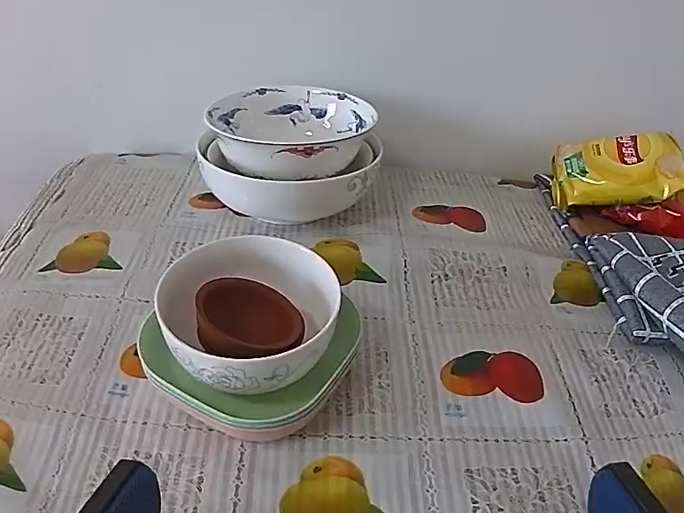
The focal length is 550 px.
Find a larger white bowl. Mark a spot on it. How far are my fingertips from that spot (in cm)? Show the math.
Where the fingertips would meet: pixel (373, 457), depth ~ 13.1 cm
Larger white bowl: pixel (282, 264), depth ~ 39.1 cm
Ahead = object depth - fingertip depth = 39.1 - 13.1 = 26.0 cm
Right of the fingertips ~ -6.6 cm
Down from the fingertips ~ -7.2 cm
Distance = sqrt(ahead**2 + right**2 + down**2) = sqrt(26.0**2 + (-6.6)**2 + (-7.2)**2) = 27.8 cm
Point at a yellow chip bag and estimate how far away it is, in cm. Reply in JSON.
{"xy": [621, 169], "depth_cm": 58.6}
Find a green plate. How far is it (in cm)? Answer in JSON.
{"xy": [272, 409], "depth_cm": 32.8}
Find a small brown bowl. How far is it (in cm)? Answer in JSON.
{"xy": [242, 317], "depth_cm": 35.1}
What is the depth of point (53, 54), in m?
0.549
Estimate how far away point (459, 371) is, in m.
0.421
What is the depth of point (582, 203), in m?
0.608
